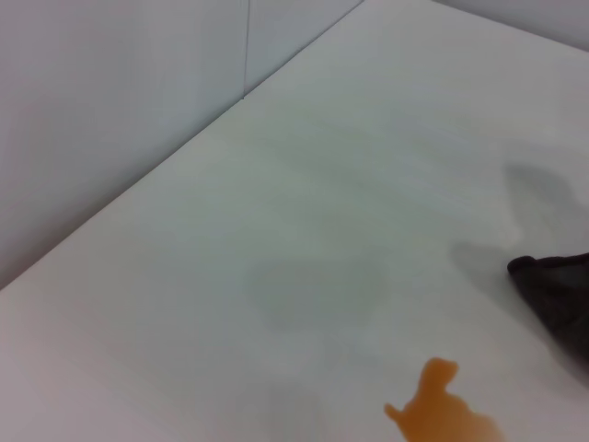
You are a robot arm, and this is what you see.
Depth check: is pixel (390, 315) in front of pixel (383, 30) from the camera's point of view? Yes
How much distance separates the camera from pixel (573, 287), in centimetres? 43.0
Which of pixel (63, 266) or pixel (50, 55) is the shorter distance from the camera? pixel (50, 55)
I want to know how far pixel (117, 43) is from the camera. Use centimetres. 40.0
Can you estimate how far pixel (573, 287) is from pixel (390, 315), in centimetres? 14.3
